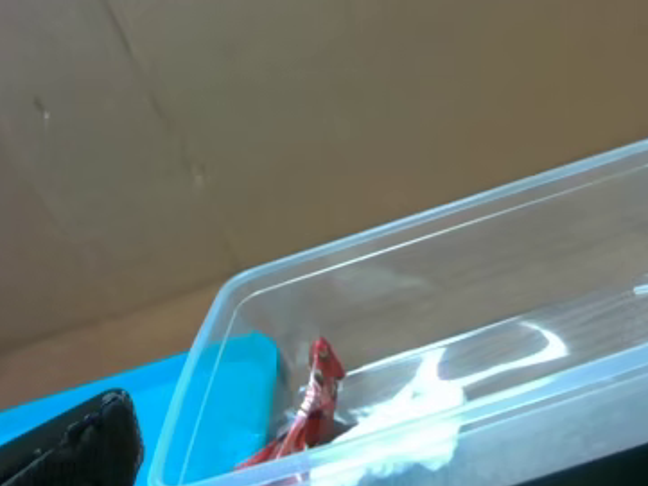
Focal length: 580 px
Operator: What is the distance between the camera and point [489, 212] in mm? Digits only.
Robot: 391
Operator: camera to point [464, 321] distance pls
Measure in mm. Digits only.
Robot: 424
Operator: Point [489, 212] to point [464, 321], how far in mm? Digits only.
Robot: 87
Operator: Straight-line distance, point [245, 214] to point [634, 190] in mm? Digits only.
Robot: 399
